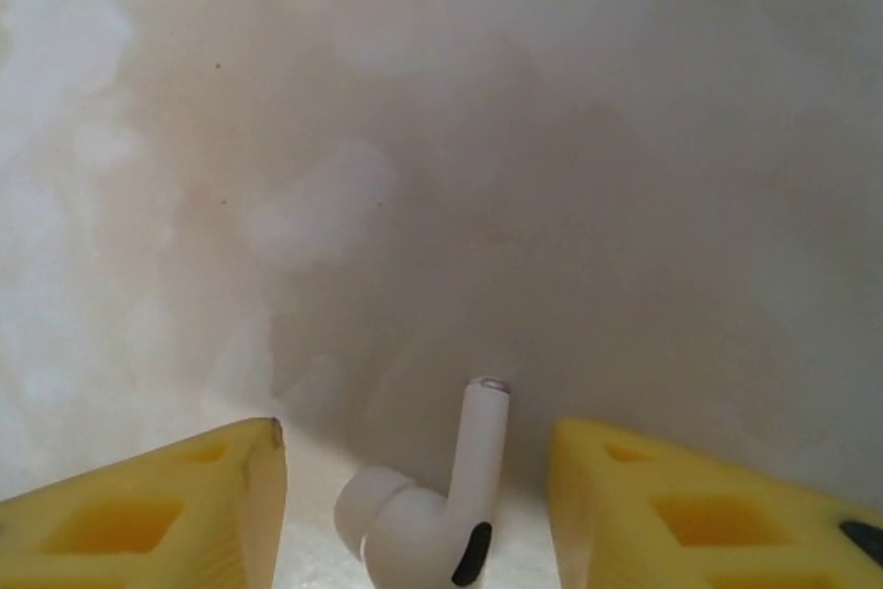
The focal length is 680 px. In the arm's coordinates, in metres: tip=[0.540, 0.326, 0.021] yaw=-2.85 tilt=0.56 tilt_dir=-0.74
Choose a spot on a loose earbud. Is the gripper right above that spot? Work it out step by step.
Loose earbud: pixel (416, 527)
Where the gripper would land: (426, 440)
Error right in the picture ≈ 0.000 m
Error up in the picture ≈ -0.009 m
Picture right, in the arm's axes = (cos(yaw), sin(yaw)) = (cos(-2.85), sin(-2.85)) = (-0.958, -0.287)
Picture up, in the arm's axes = (-sin(yaw), cos(yaw)) = (0.287, -0.958)
Move = error right × picture right + error up × picture up = 0.000 × (-0.958, -0.287) + (-0.009) × (0.287, -0.958) = (-0.003, 0.009) m
New position = tip + move = (0.540, 0.326) + (-0.003, 0.009) = (0.537, 0.335) m
Distance to move = √((-0.003)² + 0.009²) = 0.009 m
Lined up (within 0.02 m)? 0.009 < 0.02, so yes
